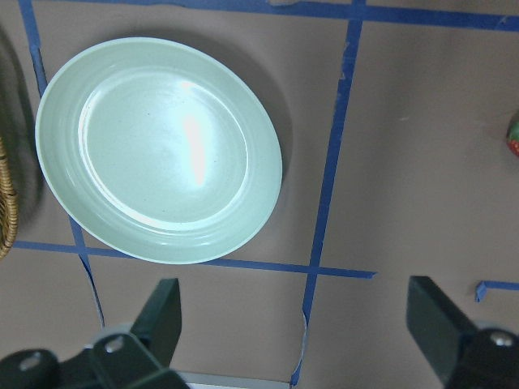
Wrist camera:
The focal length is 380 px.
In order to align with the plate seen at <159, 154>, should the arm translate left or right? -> Left
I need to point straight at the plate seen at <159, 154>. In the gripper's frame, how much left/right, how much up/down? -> 4.1 inches to the left; 1.5 inches up
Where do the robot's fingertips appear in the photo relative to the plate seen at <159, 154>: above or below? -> Below
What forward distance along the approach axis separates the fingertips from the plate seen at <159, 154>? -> Approximately 6.6 inches
